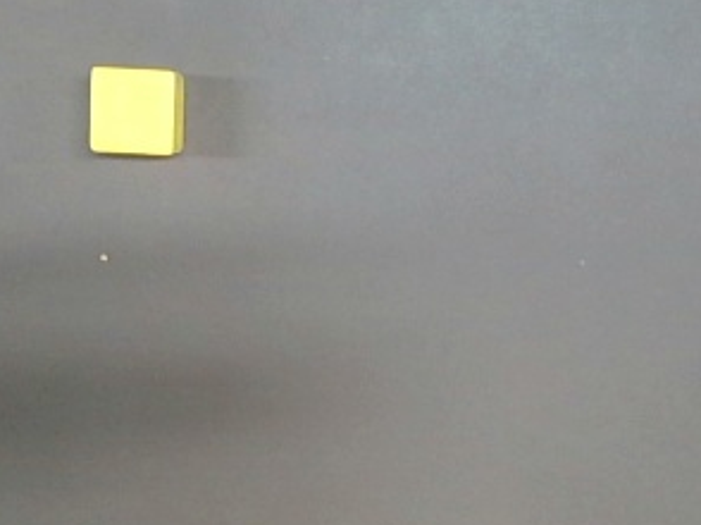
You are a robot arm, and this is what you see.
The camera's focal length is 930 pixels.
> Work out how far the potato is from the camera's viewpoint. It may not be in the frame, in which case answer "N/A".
N/A
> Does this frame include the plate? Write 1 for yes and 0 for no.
0
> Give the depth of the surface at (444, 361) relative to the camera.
roughly 60.9 centimeters
